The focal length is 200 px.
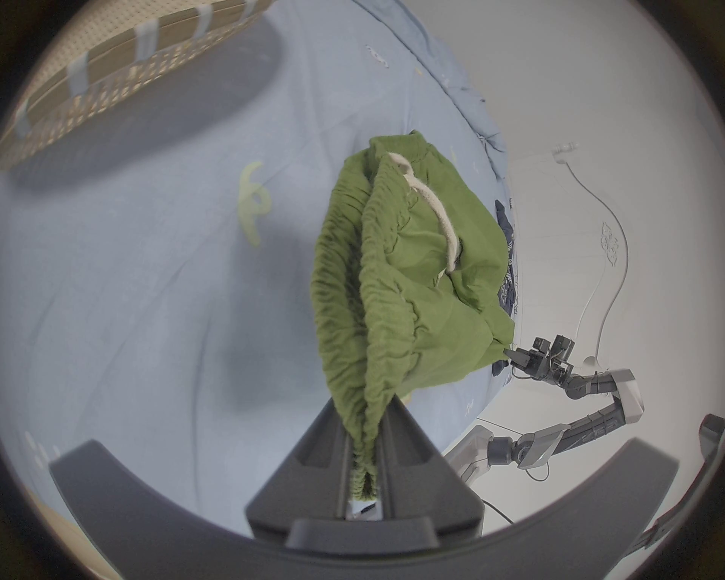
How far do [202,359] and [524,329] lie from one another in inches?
46.16

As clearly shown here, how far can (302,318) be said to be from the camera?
0.405 feet

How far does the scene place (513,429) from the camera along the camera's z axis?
448 mm

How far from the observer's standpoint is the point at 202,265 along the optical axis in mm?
84

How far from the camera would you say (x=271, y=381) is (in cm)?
10.7

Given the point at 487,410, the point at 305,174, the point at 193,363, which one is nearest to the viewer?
the point at 193,363

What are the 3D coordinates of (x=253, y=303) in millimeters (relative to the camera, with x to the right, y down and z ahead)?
(-62, 8, 103)

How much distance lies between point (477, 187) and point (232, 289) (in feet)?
1.932

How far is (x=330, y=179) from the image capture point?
139mm

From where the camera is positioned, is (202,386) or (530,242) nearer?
(202,386)

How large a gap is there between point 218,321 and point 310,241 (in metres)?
0.075

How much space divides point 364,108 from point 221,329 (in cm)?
24.3

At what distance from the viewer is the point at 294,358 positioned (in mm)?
118

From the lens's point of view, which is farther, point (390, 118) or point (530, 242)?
point (530, 242)

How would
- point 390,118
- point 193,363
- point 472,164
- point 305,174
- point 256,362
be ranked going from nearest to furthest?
point 193,363 → point 256,362 → point 305,174 → point 390,118 → point 472,164

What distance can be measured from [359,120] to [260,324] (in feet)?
0.678

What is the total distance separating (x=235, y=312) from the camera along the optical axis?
9.6 centimetres

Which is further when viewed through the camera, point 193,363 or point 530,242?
point 530,242

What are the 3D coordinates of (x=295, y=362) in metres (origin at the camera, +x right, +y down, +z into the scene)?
(-0.044, 0.047, 0.118)

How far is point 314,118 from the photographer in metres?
0.126

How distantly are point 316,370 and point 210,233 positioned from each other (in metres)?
0.108

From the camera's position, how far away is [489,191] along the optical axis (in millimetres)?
576

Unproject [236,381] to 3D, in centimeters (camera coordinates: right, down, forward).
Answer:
(-7.2, 5.3, 9.3)
